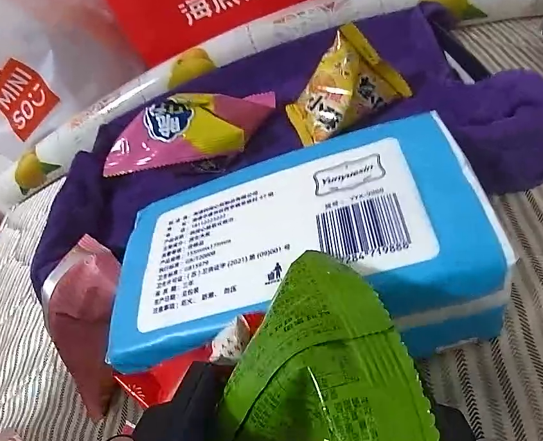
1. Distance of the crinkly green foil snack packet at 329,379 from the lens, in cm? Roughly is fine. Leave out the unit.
8
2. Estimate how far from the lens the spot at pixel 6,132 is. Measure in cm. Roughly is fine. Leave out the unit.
43
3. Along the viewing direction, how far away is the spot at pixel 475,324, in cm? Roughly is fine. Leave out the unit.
13
